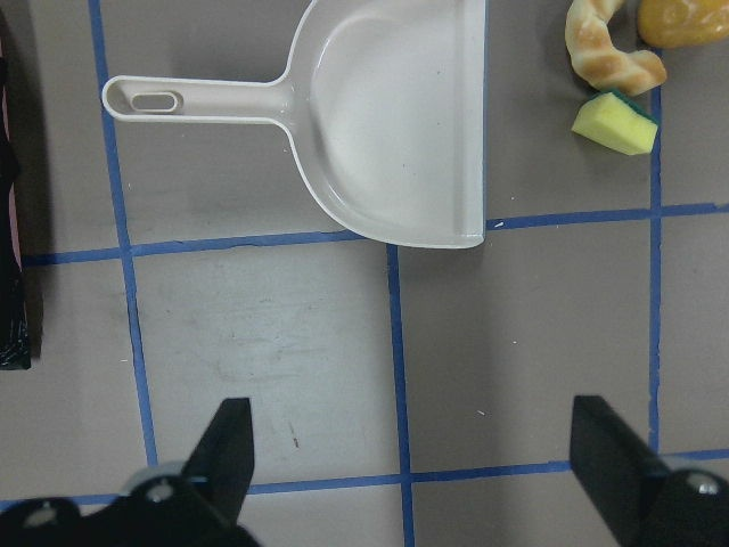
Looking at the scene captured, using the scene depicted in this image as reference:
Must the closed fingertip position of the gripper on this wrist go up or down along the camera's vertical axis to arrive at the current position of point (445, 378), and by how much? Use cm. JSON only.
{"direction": "down", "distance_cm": 6.1}

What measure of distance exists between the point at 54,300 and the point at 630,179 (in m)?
0.532

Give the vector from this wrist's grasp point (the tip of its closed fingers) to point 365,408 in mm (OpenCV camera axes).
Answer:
(-20, 89, 340)

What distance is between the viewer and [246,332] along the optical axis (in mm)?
489

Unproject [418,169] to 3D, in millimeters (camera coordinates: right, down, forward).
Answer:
(39, -90, 467)

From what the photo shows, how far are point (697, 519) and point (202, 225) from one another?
45.2 cm

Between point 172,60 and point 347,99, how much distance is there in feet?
0.508

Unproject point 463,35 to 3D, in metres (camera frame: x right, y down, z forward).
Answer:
(0.076, -0.200, 0.451)

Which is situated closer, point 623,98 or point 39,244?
point 623,98

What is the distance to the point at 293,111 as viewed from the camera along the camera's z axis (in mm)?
425

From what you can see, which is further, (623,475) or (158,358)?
(158,358)

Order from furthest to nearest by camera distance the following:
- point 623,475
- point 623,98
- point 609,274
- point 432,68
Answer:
point 609,274 → point 432,68 → point 623,98 → point 623,475

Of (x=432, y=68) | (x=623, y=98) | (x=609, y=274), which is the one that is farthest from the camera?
(x=609, y=274)

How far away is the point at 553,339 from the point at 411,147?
0.218m

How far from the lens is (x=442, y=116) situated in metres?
0.461

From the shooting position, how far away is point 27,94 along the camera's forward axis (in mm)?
461

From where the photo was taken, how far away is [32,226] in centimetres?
47.6

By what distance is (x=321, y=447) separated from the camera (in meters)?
0.504

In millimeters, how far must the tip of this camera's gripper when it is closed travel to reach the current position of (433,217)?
328

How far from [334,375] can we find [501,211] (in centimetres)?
21.4

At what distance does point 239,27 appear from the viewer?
45.6 centimetres

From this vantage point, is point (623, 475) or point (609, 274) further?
point (609, 274)

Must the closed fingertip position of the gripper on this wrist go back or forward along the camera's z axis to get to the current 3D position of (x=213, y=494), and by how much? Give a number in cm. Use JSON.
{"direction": "back", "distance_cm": 5.2}

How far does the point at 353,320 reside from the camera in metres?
0.489

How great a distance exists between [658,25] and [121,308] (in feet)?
1.706

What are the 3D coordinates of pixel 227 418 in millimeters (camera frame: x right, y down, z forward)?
(-35, 35, 127)

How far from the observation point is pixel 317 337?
19.32 inches
